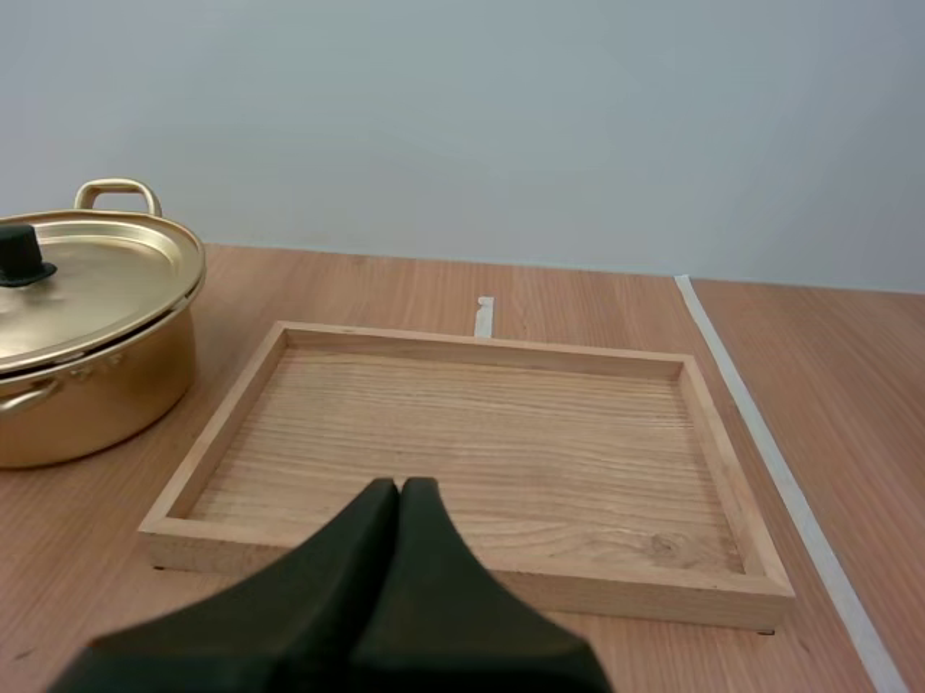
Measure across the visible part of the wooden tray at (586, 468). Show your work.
Actual size ≈ 25.8 cm
Edge pixels: (195, 442), (752, 495)
Size in the image = √((752 − 195)² + (495 − 442)²) = 560 px
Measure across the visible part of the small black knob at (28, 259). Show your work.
Actual size ≈ 2.8 cm
Edge pixels: (28, 225), (28, 283)
Size in the image = 283 − 225 = 58 px
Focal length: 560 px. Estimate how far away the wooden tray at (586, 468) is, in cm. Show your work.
Depth = focal length × actual size ÷ size in the image = 560 × 25.8 ÷ 560 = 25.8 cm
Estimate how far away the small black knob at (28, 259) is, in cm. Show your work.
Depth = focal length × actual size ÷ size in the image = 560 × 2.8 ÷ 58 = 27.0 cm
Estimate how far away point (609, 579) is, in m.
0.21
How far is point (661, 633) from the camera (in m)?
0.22
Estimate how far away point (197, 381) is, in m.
0.34
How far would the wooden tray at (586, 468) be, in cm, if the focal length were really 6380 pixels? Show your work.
Depth = focal length × actual size ÷ size in the image = 6380 × 25.8 ÷ 560 = 293.9 cm
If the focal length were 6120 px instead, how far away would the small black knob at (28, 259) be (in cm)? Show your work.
Depth = focal length × actual size ÷ size in the image = 6120 × 2.8 ÷ 58 = 295.4 cm
